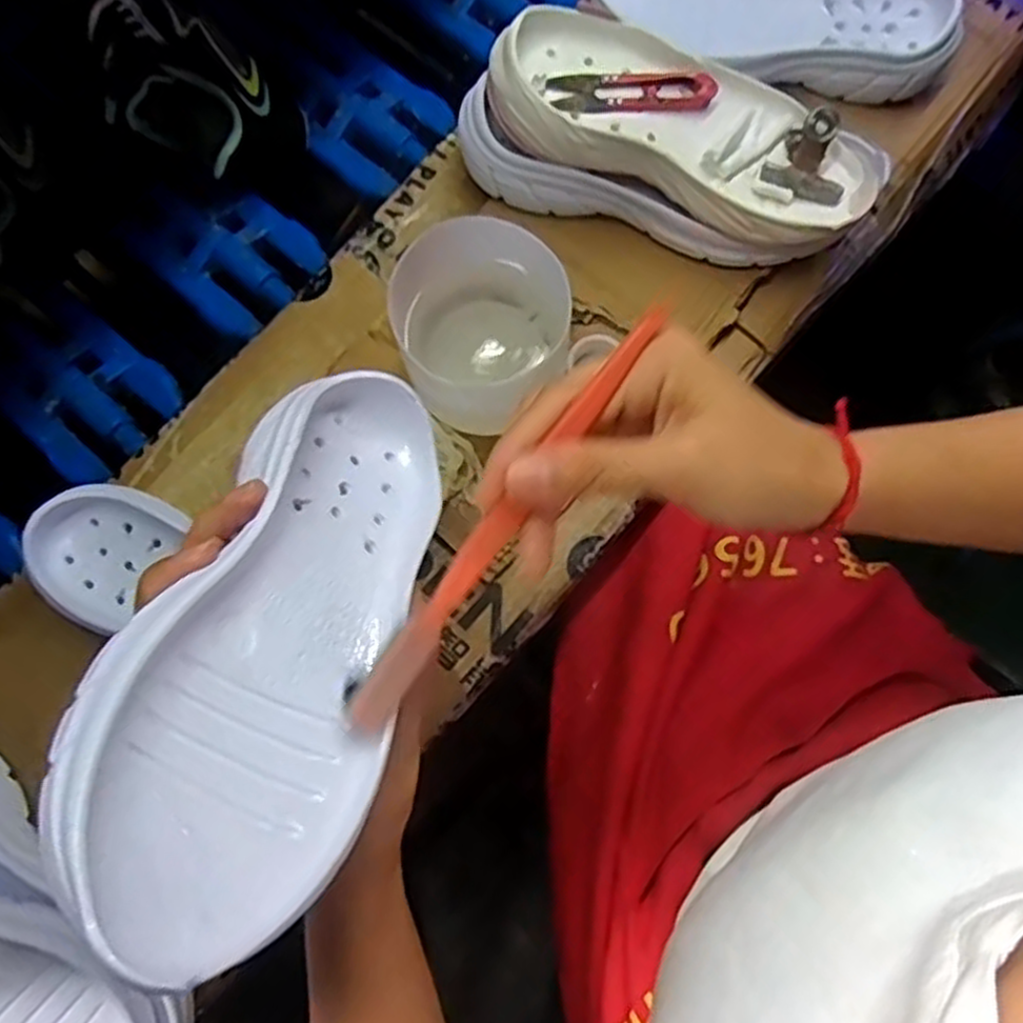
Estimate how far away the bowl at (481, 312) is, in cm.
42.9
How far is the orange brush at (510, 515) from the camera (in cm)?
26.4
